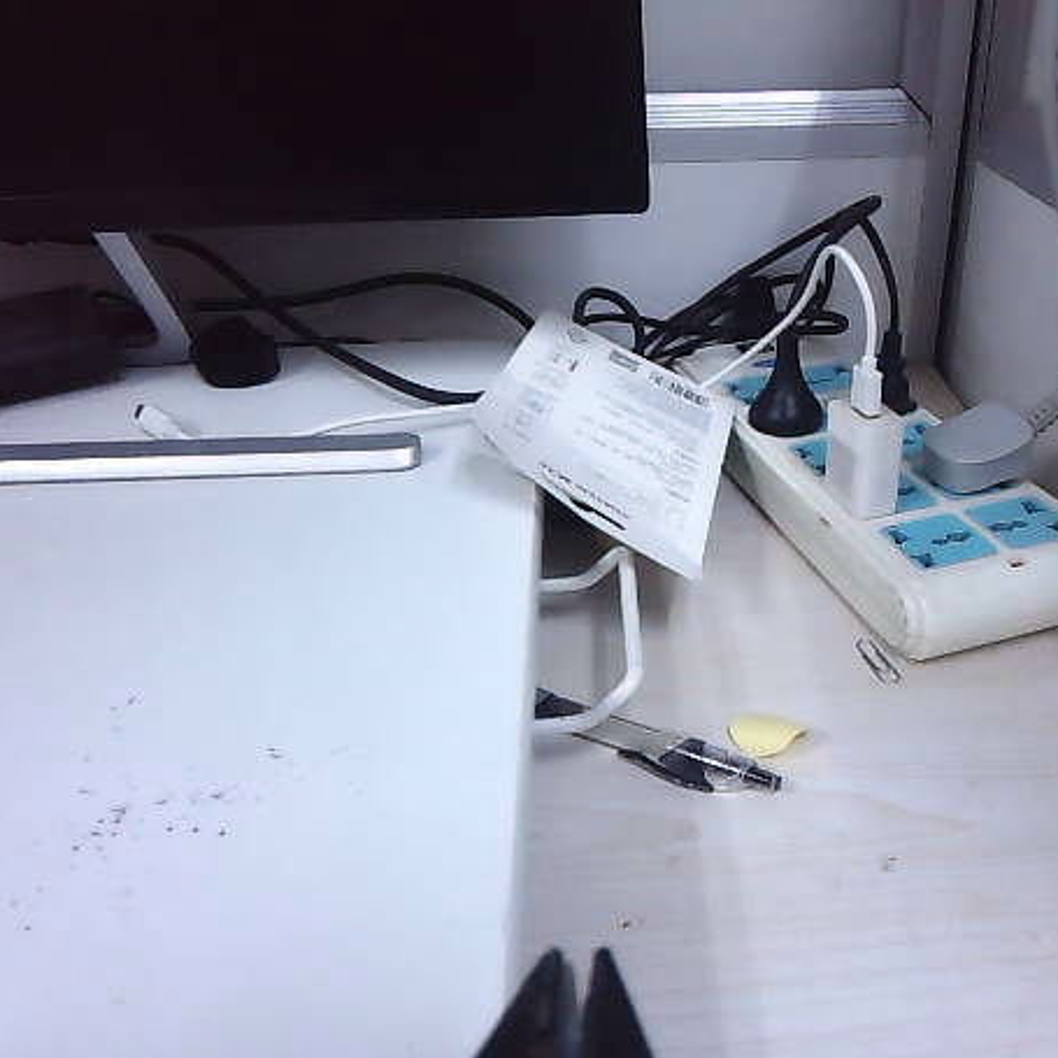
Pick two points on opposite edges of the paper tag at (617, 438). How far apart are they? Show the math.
Actual size ≈ 10.3 cm
Endpoints: (503, 370), (714, 496)
Size in pixels = √((714 − 503)² + (496 − 370)²) = 246 px
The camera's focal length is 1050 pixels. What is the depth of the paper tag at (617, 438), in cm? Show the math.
Distance from the camera = focal length × actual size ÷ size in pixels = 1050 × 10.3 ÷ 246 = 44.0 cm
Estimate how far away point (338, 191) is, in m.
0.419
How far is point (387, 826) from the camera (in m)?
0.251
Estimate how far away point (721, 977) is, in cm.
28.6
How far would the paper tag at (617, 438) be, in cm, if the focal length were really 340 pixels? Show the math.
Distance from the camera = focal length × actual size ÷ size in pixels = 340 × 10.3 ÷ 246 = 14.2 cm
